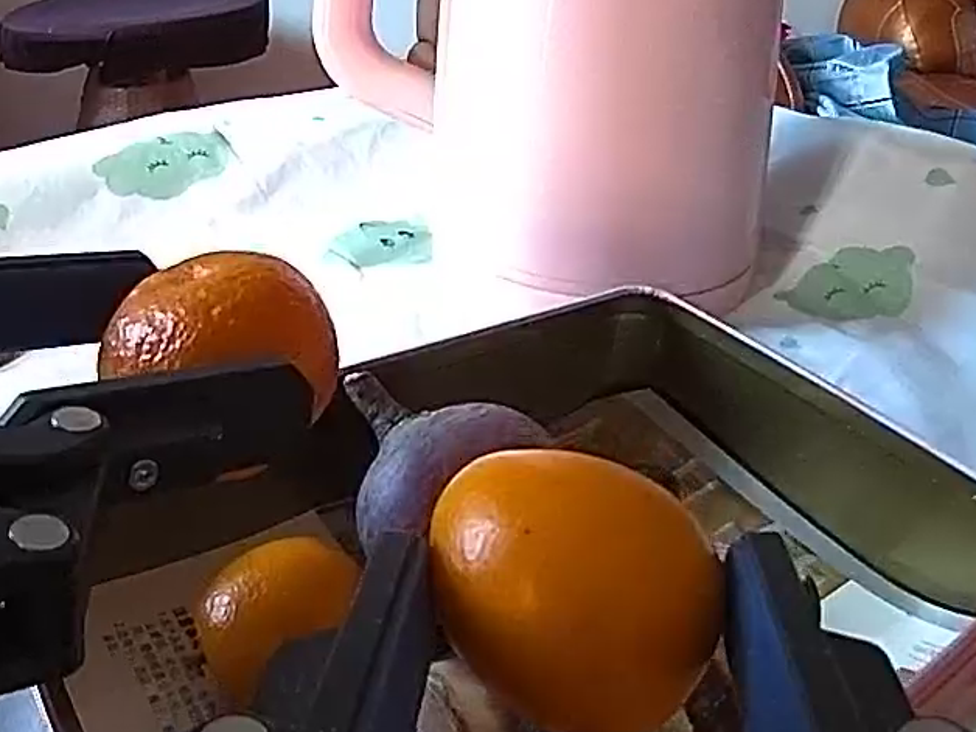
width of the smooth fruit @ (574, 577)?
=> 3.9 centimetres
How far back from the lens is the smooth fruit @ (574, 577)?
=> 10.9 centimetres
